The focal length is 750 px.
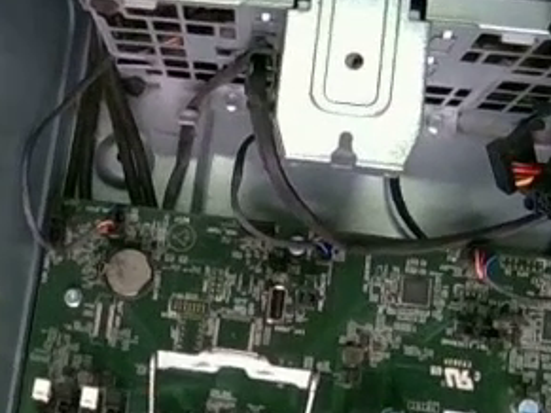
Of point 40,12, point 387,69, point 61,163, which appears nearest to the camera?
point 387,69

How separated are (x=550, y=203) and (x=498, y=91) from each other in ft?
0.288

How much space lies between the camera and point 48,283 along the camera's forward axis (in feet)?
1.053

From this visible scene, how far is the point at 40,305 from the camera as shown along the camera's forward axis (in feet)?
1.048

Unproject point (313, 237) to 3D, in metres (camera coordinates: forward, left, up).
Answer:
(0.328, -0.015, -0.014)

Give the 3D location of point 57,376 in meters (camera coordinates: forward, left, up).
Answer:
(0.315, 0.095, -0.074)

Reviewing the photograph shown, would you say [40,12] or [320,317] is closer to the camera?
[40,12]

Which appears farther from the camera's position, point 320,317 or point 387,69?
point 320,317

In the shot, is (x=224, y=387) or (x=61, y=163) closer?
(x=224, y=387)

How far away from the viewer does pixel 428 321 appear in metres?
0.326

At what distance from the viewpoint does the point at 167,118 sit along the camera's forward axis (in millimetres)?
352

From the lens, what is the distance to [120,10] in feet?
0.905

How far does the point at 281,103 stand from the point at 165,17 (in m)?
0.061

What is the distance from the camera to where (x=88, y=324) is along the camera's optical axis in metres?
0.319

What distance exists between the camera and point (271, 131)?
26.2 centimetres

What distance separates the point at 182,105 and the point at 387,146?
5.07 inches

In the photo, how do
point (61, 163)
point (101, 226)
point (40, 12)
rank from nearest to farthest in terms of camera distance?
point (40, 12), point (101, 226), point (61, 163)

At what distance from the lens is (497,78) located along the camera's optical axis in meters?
0.310

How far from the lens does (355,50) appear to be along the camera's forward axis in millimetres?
259

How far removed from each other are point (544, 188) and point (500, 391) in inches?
4.32

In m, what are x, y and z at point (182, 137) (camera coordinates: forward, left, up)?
(0.350, 0.044, 0.032)

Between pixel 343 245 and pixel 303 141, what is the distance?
7.2 centimetres

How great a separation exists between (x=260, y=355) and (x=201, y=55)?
0.129 meters
